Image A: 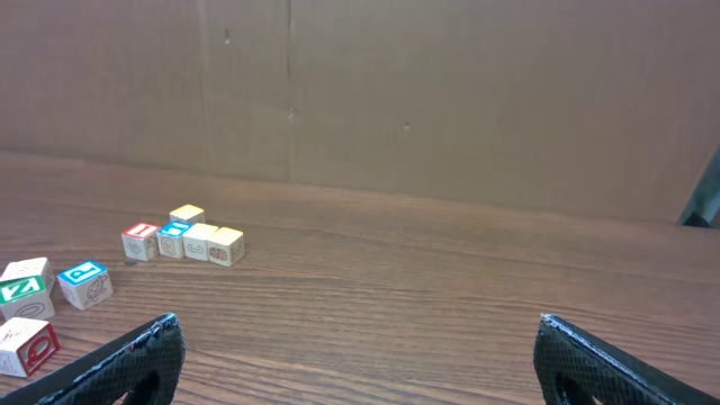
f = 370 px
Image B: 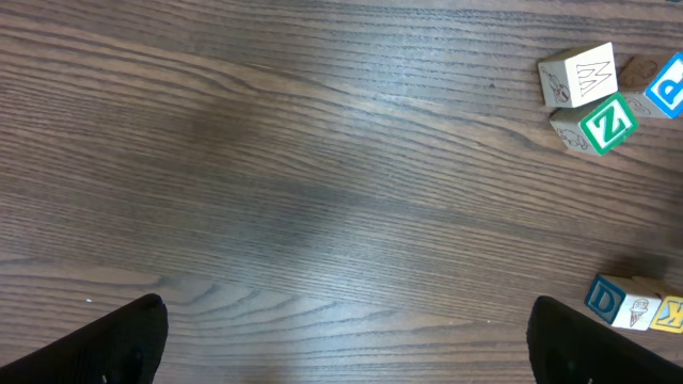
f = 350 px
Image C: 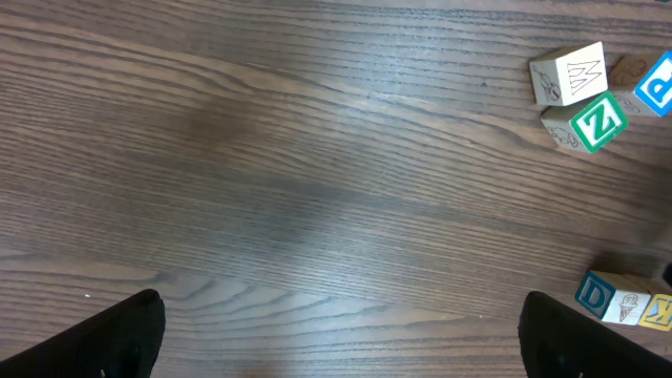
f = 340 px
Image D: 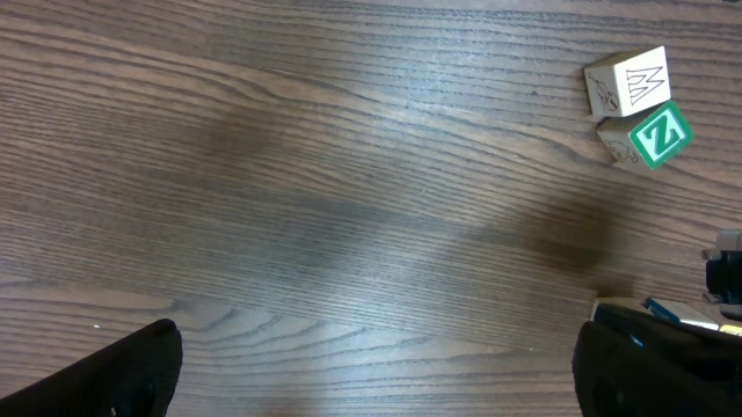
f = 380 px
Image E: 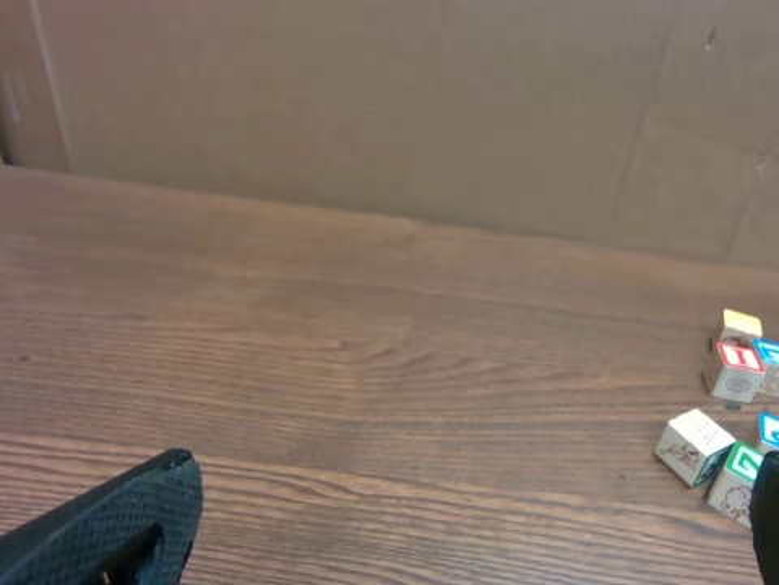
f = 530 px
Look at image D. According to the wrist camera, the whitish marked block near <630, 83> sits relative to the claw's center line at 44 mm up.
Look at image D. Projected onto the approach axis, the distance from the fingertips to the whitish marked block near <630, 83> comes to 146 mm.
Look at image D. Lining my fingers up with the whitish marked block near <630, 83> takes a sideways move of 144 mm to the right.
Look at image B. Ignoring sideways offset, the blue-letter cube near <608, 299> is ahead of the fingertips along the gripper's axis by 135 mm.
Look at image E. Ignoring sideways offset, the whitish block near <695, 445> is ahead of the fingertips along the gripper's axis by 168 mm.
